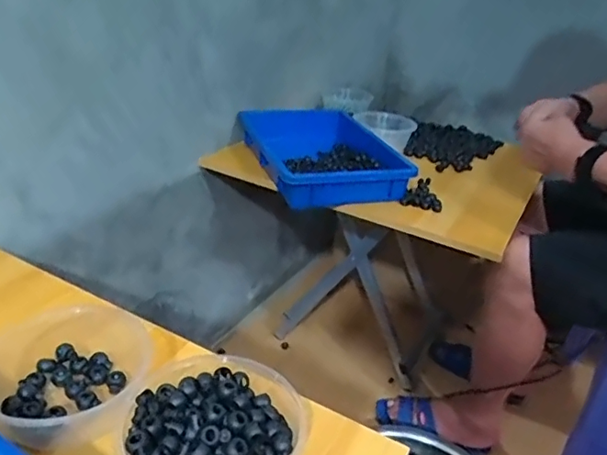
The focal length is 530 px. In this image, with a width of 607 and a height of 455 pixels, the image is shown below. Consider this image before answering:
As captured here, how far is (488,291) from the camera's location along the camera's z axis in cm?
81.1

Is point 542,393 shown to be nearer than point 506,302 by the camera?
No

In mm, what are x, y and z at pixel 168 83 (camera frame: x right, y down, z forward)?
(-213, -229, 842)

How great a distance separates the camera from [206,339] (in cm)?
111.4

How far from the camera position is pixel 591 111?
764 millimetres

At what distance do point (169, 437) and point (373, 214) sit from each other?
1.632 feet

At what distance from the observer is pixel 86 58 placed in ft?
2.26

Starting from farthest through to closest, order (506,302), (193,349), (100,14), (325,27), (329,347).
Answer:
(329,347) > (325,27) > (506,302) > (100,14) > (193,349)

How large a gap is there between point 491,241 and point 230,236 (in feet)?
1.83

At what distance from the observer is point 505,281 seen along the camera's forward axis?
30.07 inches

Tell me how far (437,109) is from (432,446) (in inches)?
29.77

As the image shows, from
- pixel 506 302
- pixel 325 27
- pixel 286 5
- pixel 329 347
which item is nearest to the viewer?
pixel 506 302

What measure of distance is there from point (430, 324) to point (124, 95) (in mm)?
779

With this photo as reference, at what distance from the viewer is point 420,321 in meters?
1.18

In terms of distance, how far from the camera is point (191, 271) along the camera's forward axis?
1043 mm

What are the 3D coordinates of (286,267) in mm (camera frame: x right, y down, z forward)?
(-42, 102, 1356)

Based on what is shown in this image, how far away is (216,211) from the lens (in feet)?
3.45

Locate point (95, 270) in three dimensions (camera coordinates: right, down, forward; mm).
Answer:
(-320, 66, 818)

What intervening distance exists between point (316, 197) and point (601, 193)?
1.259ft

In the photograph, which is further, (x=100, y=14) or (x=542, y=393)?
(x=542, y=393)

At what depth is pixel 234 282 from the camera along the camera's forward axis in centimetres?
119.3

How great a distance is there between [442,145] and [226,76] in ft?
1.39

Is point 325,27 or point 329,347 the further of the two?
point 329,347
